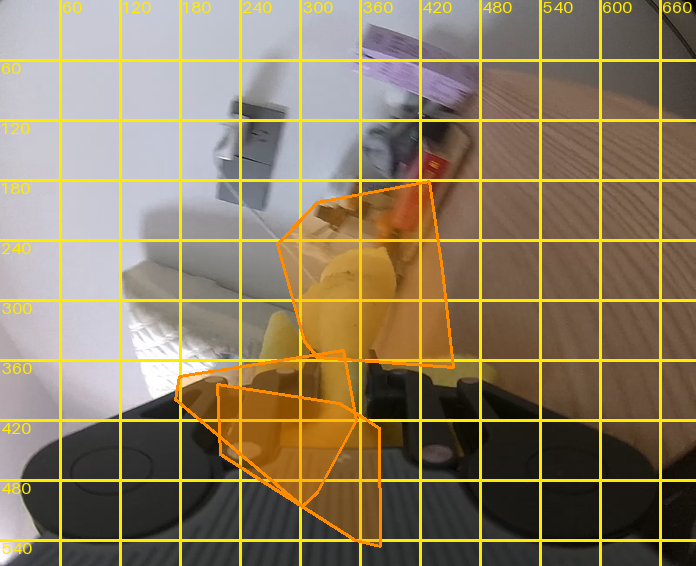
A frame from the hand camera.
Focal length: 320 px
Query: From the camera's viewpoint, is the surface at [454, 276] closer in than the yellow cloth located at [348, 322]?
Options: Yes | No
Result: No
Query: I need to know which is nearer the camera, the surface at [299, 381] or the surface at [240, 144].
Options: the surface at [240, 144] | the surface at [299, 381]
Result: the surface at [299, 381]
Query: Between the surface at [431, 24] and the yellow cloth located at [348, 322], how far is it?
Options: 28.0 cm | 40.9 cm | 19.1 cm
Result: 40.9 cm
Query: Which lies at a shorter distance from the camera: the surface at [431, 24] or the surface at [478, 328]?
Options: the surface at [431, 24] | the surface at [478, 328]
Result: the surface at [478, 328]
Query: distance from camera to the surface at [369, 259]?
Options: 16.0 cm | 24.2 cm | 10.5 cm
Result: 16.0 cm
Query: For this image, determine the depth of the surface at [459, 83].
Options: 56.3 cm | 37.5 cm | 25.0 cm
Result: 25.0 cm
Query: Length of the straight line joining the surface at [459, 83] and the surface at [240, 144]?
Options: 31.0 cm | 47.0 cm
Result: 31.0 cm
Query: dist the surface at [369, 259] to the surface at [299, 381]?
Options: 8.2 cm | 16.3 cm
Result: 8.2 cm
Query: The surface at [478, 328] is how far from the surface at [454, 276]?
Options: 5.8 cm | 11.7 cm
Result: 5.8 cm
